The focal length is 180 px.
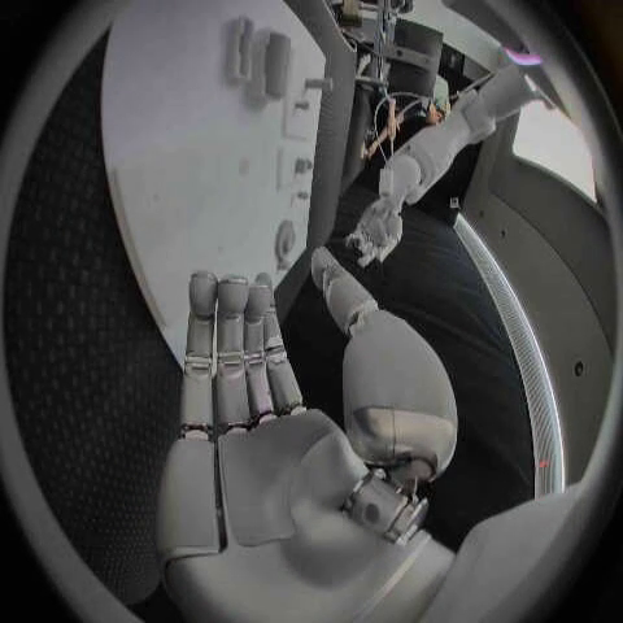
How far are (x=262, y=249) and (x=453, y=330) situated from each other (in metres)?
1.212

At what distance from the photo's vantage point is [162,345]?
12.6cm

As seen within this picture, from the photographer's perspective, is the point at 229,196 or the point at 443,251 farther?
the point at 443,251

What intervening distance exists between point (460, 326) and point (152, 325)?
1436mm

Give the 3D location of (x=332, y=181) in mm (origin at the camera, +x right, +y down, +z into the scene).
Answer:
(92, -366, 546)

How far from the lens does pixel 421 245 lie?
1.527 metres

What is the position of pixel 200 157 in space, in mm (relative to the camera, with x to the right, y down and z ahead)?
(-86, -99, 104)

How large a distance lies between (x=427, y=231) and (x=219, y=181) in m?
2.398

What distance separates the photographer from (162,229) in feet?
0.313

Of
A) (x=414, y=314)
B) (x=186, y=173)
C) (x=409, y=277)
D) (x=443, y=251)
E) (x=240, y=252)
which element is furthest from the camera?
(x=443, y=251)

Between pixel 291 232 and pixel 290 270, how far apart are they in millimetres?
80

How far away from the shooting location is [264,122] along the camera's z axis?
6.22 inches

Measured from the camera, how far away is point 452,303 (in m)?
1.054

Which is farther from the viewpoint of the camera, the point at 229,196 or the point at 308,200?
the point at 308,200

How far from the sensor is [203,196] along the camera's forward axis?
0.120m

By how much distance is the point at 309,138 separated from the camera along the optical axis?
0.910 feet

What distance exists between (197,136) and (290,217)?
228 mm

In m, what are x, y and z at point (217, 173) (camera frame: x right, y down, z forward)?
(-0.080, -0.099, 0.126)

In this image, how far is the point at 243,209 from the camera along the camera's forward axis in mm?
181

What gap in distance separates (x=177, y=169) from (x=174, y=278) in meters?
0.069

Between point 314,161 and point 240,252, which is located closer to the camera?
point 240,252

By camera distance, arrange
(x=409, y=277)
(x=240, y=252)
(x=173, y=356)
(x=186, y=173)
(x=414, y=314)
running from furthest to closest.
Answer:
1. (x=409, y=277)
2. (x=414, y=314)
3. (x=240, y=252)
4. (x=173, y=356)
5. (x=186, y=173)

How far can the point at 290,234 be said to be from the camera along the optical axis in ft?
1.102
